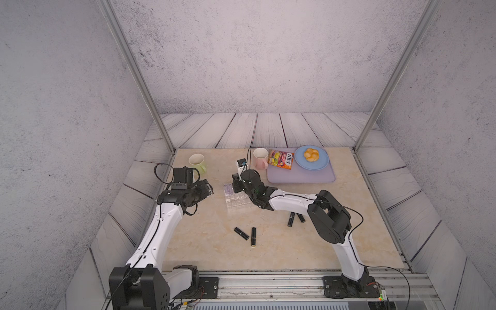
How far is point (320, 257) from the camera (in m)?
0.824
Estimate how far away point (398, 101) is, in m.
0.919
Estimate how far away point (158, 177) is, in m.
0.645
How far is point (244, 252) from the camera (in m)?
0.839
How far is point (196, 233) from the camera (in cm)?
89.4
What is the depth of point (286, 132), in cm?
117.4
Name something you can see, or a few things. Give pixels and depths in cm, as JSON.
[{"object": "aluminium rail", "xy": [234, 287], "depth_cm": 75.8}, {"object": "bread roll", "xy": [311, 155], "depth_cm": 114.3}, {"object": "pink mug", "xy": [260, 154], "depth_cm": 107.9}, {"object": "blue plate", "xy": [322, 162], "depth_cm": 115.1}]
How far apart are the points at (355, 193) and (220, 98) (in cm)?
86.1
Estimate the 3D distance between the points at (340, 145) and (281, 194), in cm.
78.4
